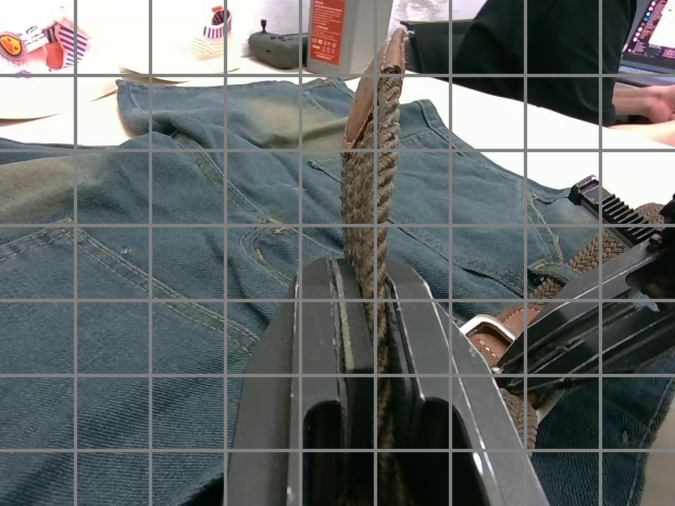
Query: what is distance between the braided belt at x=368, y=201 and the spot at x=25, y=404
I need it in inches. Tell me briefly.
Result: Looks like 6.4 inches.
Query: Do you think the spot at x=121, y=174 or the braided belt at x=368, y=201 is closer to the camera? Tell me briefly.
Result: Looks like the braided belt at x=368, y=201.
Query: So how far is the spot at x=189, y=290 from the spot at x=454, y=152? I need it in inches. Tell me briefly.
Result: Approximately 12.3 inches.
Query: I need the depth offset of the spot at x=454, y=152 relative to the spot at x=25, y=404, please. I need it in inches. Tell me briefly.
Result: 10.6 inches behind.
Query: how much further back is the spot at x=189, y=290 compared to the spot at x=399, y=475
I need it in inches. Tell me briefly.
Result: By about 6.2 inches.
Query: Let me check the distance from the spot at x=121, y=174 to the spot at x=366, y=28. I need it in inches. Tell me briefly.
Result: Straight line: 18.1 inches.
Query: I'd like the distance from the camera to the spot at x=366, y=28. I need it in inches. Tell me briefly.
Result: It's roughly 23.3 inches from the lens.
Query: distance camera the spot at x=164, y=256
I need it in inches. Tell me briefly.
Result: That's 9.3 inches.
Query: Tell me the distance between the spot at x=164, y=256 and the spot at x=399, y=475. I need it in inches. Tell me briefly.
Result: Around 8.1 inches, point to point.
